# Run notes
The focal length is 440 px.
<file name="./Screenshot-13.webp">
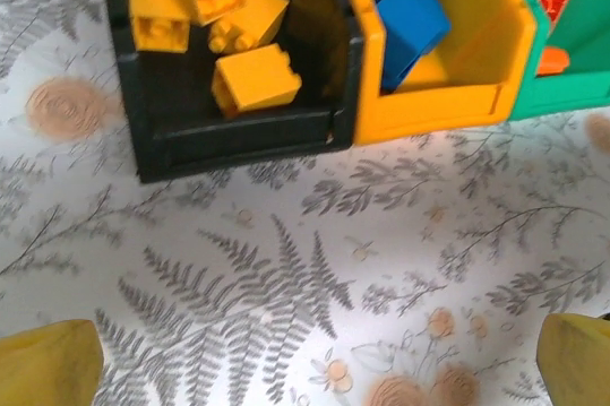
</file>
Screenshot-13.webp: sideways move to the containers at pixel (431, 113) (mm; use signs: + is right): 72
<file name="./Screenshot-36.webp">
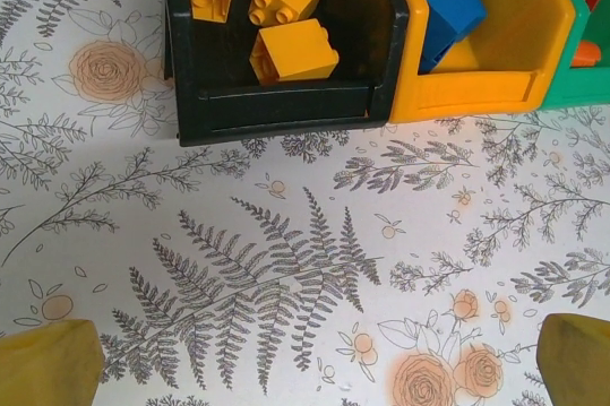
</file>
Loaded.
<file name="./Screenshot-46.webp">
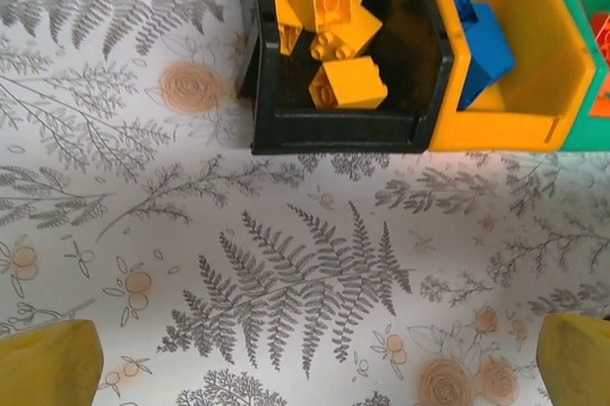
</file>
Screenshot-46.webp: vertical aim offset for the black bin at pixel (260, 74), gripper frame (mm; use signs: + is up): 18
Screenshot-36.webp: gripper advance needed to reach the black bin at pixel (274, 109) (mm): 153
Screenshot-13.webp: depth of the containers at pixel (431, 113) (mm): 273
